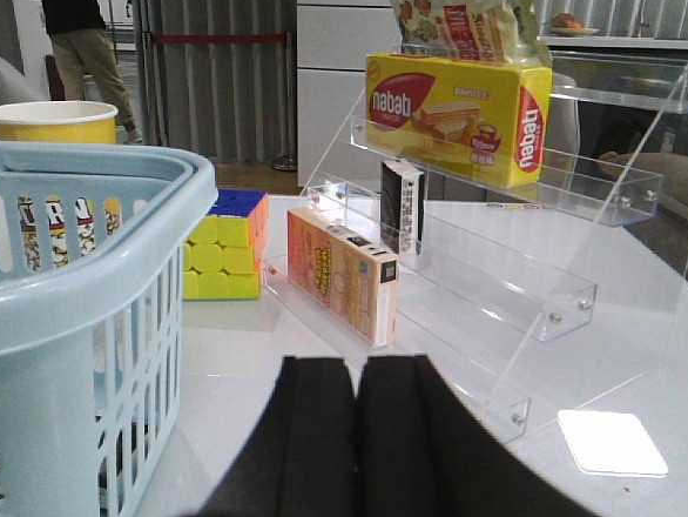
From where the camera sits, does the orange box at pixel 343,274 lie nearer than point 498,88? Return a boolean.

False

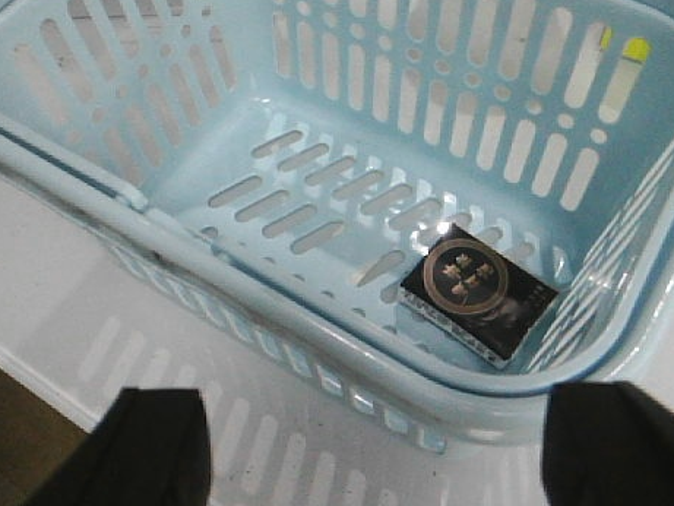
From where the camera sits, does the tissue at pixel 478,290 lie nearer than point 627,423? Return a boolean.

False

